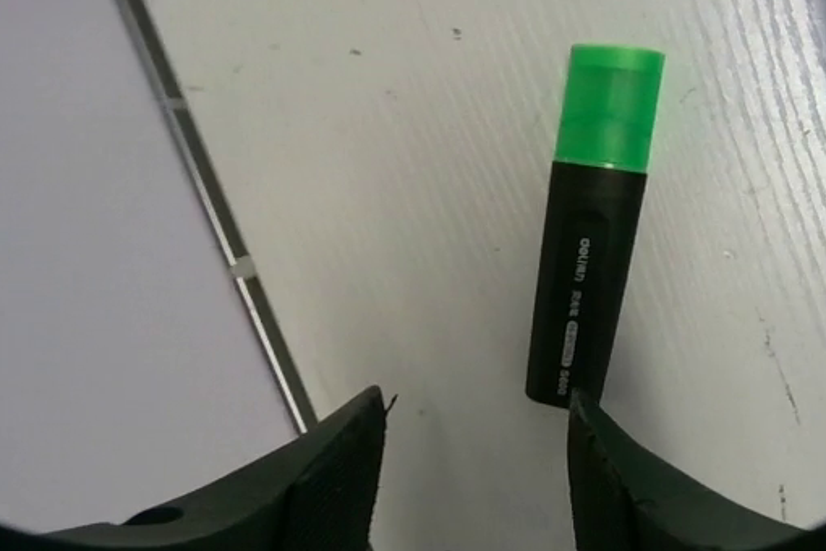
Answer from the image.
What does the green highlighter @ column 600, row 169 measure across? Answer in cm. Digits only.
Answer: 2.6
